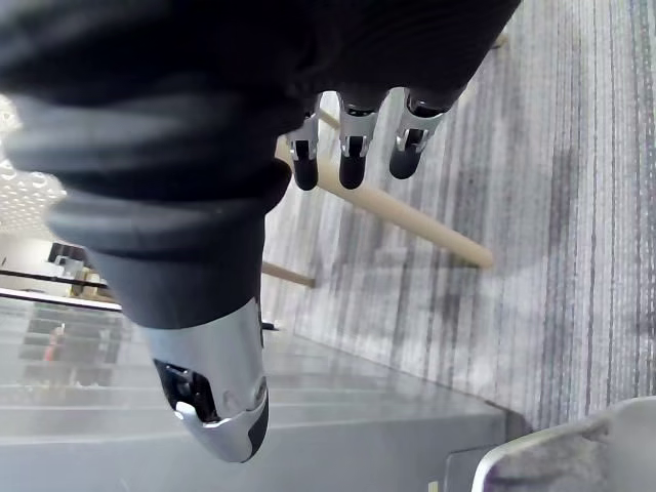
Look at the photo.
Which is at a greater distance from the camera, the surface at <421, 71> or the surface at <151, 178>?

surface at <421, 71>

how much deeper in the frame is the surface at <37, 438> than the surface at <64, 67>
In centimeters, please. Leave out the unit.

10.3

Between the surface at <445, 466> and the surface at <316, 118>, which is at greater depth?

surface at <445, 466>

